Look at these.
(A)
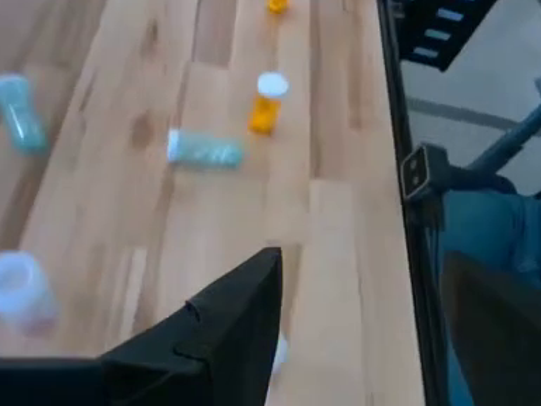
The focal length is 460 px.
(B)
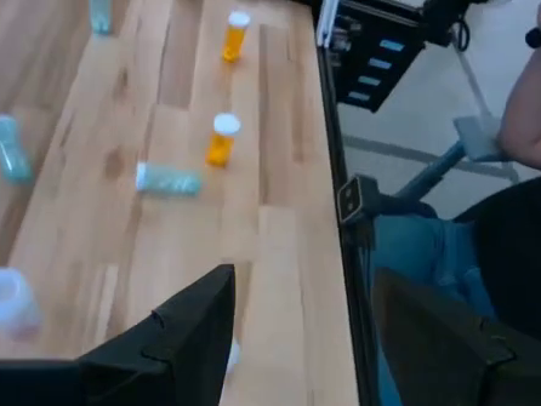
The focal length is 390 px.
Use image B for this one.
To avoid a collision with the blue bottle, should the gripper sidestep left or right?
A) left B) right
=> B
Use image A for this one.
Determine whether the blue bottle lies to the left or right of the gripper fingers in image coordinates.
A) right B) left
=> B
